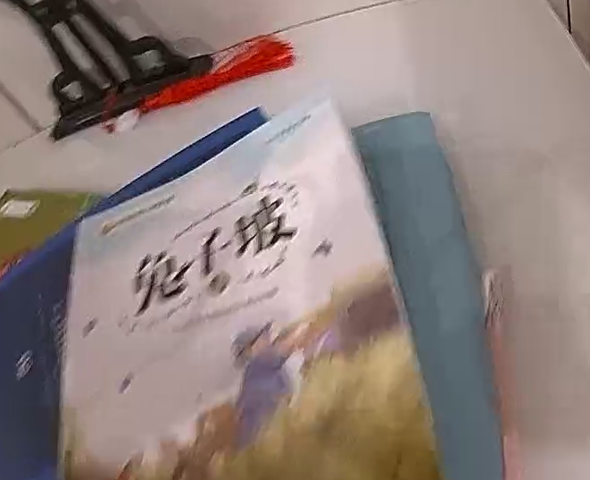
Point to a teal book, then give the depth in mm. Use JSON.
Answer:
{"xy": [431, 290], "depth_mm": 212}

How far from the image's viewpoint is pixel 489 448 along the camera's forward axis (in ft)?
0.554

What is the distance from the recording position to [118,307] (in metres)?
0.247

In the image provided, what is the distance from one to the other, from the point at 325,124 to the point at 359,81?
0.280 feet

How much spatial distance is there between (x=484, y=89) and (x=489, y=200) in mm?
85

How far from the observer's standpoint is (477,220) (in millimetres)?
233

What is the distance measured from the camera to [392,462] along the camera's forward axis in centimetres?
16.1

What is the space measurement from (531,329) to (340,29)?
0.262m

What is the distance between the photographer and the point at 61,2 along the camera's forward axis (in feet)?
1.210

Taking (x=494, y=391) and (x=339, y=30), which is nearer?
(x=494, y=391)

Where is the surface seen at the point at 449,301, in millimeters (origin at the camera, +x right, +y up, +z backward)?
(60, -23, -207)

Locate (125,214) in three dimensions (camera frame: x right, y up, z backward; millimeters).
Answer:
(-90, 16, -285)

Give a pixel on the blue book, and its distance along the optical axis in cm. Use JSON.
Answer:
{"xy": [20, 380], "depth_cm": 25.5}

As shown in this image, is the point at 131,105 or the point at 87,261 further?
the point at 131,105

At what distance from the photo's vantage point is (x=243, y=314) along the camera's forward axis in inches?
8.49

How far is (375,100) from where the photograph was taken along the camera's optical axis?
0.309m

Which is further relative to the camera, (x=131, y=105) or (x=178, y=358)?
(x=131, y=105)

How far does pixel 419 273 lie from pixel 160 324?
0.111m

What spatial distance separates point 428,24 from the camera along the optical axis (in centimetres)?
34.4
